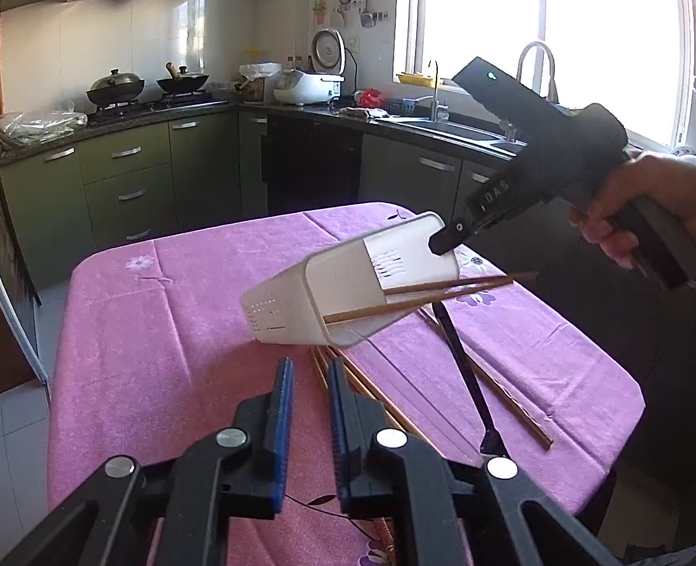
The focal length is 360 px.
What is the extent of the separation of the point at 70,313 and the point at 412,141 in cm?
104.1

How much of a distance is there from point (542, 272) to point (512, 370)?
69.8 centimetres

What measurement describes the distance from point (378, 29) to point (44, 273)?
2.112m

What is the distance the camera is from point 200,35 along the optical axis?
1750 mm

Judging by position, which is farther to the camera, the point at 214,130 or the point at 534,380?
the point at 214,130

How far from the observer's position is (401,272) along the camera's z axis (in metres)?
0.282

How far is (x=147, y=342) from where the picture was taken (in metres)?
0.324

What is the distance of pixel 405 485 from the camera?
0.066m

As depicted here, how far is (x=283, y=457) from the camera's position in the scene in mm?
76

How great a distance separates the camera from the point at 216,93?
1.935 metres

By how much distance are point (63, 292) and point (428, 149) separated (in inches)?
70.55

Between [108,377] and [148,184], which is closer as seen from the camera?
[108,377]

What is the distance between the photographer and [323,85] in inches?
60.18

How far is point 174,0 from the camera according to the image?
1495 millimetres

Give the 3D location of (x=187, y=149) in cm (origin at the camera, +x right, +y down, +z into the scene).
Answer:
(-79.5, -67.9, 159.7)

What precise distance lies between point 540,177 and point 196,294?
37.6cm

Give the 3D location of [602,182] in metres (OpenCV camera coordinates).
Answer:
(0.166, -0.063, 0.182)

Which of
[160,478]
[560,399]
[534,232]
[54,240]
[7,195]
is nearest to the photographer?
[160,478]

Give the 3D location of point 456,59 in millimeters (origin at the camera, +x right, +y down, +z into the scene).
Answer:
(566, -1089, 1465)

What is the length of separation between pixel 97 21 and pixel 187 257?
199.8 centimetres

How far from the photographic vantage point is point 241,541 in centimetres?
18.4

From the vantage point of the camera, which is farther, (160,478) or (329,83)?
(329,83)

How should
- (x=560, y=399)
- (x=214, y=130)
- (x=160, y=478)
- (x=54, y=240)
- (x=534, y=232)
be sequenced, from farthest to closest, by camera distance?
(x=214, y=130) → (x=54, y=240) → (x=534, y=232) → (x=560, y=399) → (x=160, y=478)
